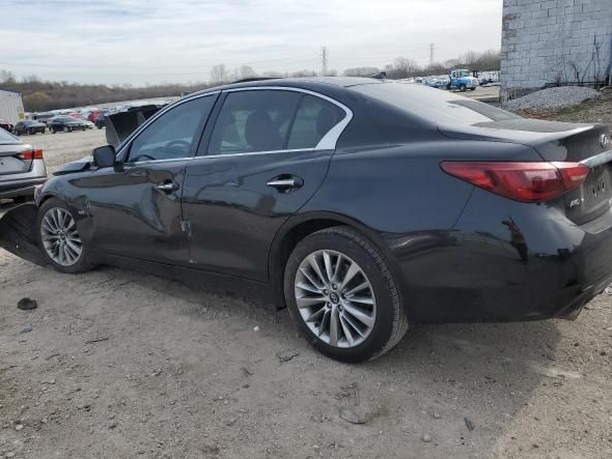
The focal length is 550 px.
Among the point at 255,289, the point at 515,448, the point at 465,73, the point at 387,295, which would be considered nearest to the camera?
the point at 515,448

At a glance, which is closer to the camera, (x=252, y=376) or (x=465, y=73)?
(x=252, y=376)

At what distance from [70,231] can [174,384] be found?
2477mm

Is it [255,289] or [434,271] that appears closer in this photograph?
[434,271]

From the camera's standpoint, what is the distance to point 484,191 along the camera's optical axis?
8.47 ft

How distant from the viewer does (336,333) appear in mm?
3177

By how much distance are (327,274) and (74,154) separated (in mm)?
18613

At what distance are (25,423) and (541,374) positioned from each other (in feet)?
9.02

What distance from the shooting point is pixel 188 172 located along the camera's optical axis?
3.80 meters

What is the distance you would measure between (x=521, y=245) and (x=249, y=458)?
1.58 m

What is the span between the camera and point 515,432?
2.53 metres

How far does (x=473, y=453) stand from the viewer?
7.91 feet

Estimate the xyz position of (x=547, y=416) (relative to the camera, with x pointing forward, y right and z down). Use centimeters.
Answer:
(263, 116, 90)

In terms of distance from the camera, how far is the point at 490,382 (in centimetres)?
296

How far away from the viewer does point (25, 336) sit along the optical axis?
3.87 meters

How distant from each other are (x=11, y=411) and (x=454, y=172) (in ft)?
8.60

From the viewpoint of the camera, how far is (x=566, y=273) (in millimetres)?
2534

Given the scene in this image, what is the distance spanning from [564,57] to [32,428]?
21.6 meters

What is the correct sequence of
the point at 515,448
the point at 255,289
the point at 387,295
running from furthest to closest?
1. the point at 255,289
2. the point at 387,295
3. the point at 515,448

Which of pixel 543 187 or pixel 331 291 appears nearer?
pixel 543 187

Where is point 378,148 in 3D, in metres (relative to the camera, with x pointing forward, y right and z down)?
(2.96, 0.39, -0.44)

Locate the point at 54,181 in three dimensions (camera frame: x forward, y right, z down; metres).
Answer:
(5.04, -2.29, -0.43)

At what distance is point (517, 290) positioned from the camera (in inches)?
101
